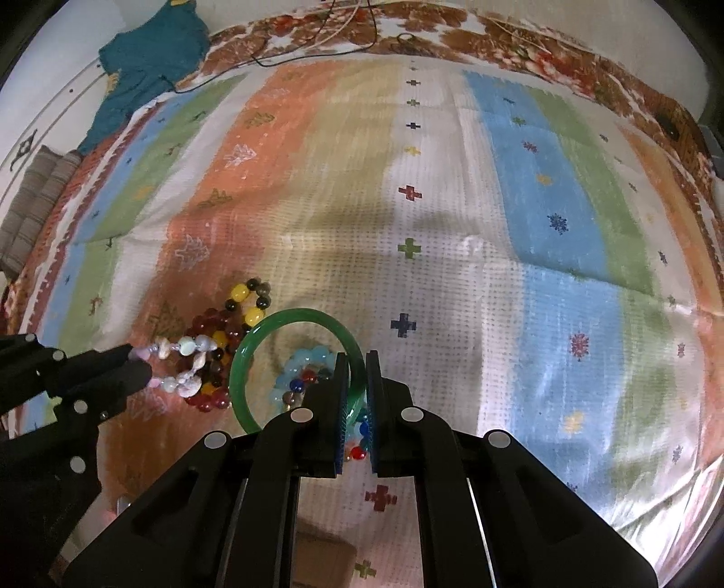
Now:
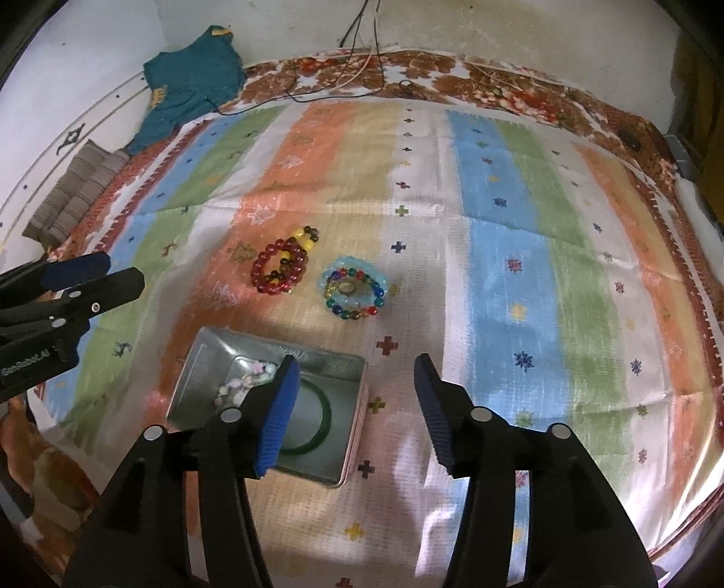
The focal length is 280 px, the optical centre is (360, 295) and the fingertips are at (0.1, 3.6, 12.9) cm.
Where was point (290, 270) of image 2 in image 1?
[227, 369]
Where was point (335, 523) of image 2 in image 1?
out of view
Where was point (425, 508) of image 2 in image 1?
out of view
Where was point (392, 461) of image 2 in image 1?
out of view
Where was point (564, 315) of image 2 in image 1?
[624, 411]
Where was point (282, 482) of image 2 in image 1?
out of view
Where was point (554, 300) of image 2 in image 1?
[618, 393]
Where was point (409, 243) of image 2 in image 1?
[422, 317]
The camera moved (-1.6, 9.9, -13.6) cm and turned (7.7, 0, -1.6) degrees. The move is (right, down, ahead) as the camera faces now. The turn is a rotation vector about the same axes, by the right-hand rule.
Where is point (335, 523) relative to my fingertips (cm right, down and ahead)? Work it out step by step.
In image 1: out of view, so can't triangulate
Depth by eye ≈ 16.5 cm
Right of the camera ≈ -2.0 cm
Down from the camera ≈ 18.0 cm
Offset = (right, down, depth) - fingertips = (-2.0, 18.0, 16.5) - (0.1, 3.6, 12.9) = (-2.1, 14.4, 3.6) cm
If I closed now, would that point be between the fingertips? no
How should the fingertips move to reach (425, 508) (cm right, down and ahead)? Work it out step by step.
In image 1: out of view, so can't triangulate
Depth by eye ≈ 16.7 cm
Right of the camera ≈ 5.0 cm
Down from the camera ≈ 16.6 cm
Offset = (right, down, depth) - fingertips = (5.0, 16.6, 16.7) - (0.1, 3.6, 12.9) = (4.9, 13.0, 3.8) cm
If I closed now, would that point be between the fingertips? no
